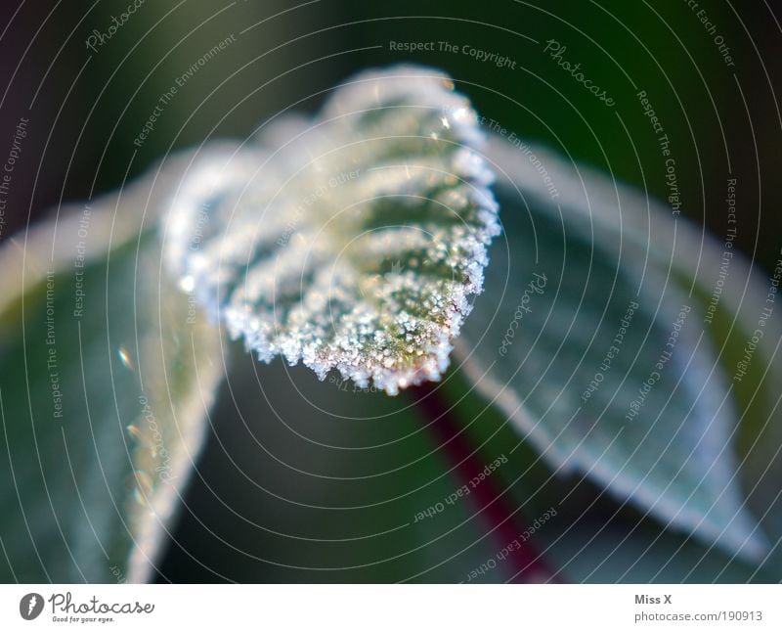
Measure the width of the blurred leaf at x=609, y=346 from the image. Approximately 1.8 centimetres.
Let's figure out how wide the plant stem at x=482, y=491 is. Approximately 0.2 centimetres.
